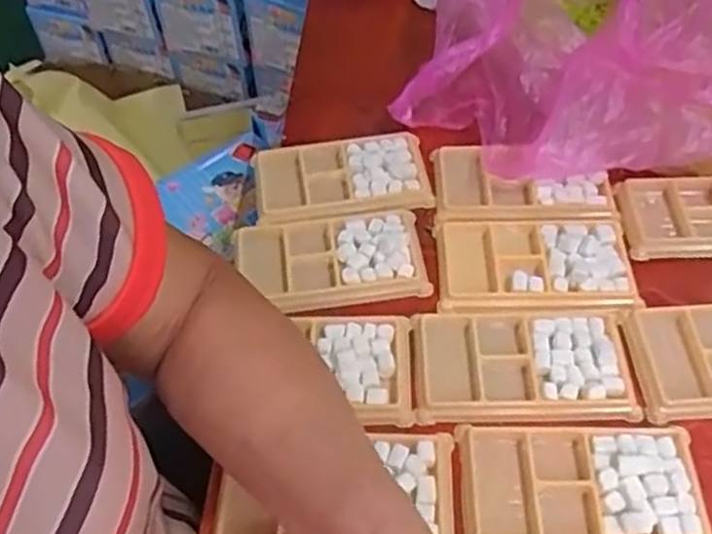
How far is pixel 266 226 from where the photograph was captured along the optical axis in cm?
55.7

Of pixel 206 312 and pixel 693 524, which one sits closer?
pixel 206 312

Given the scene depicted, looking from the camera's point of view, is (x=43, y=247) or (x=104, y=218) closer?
(x=43, y=247)

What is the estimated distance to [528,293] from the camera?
1.679 ft

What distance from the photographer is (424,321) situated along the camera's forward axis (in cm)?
50.1

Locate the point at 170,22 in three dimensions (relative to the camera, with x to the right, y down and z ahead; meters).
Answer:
(-0.293, -0.386, 1.177)

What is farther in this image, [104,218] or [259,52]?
[259,52]

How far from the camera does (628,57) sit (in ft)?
1.828

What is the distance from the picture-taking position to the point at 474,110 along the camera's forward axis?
0.616 meters

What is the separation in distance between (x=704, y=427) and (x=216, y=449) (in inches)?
11.72

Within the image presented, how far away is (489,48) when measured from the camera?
1.945 feet

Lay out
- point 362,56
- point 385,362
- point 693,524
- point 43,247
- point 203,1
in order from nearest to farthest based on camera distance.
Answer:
point 43,247, point 693,524, point 385,362, point 362,56, point 203,1

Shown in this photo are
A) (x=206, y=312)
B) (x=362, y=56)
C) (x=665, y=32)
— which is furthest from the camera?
(x=362, y=56)

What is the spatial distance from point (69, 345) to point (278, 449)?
98 millimetres

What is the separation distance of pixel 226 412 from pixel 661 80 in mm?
408

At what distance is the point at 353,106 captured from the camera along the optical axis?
64.7 centimetres

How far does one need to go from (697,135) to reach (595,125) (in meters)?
0.073

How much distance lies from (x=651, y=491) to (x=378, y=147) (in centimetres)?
32.4

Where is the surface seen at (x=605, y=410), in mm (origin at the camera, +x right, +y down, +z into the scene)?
(153, 88, 456)

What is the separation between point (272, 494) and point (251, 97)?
3.283 ft

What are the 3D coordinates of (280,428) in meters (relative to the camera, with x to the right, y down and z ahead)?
(-0.033, 0.069, 0.319)

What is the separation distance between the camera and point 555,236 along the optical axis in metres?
0.540

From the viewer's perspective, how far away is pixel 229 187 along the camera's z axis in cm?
79.2
